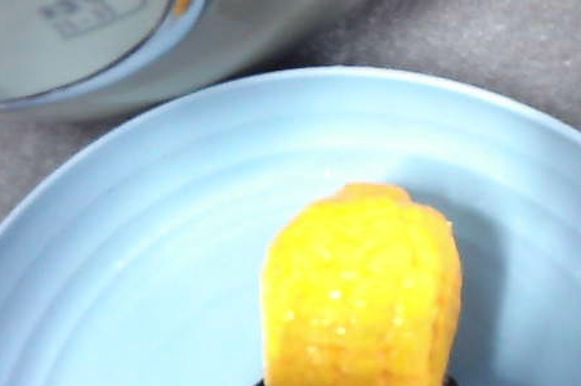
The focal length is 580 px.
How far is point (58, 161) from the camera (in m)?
0.176
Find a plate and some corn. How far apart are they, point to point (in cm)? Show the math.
Plate: at (97, 336), depth ≈ 15.3 cm
Corn: at (361, 274), depth ≈ 10.1 cm
Offset across the image ≈ 7.1 cm
Depth offset = 15.3 − 10.1 = 5.2 cm
Distance = √(offset across the image² + depth offset²) = √(7.1² + 5.2²) = 8.8 cm
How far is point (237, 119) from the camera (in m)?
0.140
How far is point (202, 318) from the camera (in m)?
0.149
